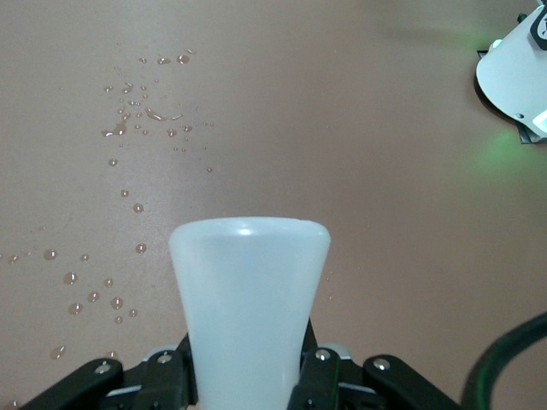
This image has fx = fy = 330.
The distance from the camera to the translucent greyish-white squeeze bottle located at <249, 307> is 12.6 cm.
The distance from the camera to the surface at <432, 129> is 46.2 cm.
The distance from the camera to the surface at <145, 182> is 35.7 cm.
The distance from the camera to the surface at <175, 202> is 35.4 cm.
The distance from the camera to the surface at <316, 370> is 10.6 cm.
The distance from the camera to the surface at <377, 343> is 33.1 cm.
